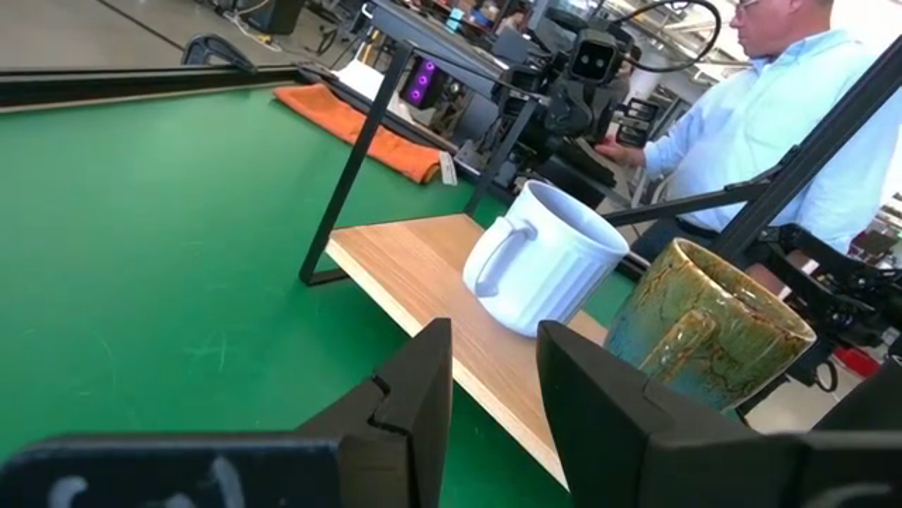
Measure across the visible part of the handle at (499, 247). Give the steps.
Real size ≈ 5.8 cm
Opposite edges: (472, 290), (517, 220)
Size in pixels = √((517 − 472)² + (290 − 220)²) = 83 px
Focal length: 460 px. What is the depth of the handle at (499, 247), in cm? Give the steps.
Distance from the camera = focal length × real size ÷ size in pixels = 460 × 5.8 ÷ 83 = 32.1 cm
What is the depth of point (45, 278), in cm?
24.1
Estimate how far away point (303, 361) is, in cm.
28.1
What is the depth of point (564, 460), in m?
0.09
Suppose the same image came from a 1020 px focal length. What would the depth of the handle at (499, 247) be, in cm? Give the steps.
Distance from the camera = focal length × real size ÷ size in pixels = 1020 × 5.8 ÷ 83 = 71.3 cm
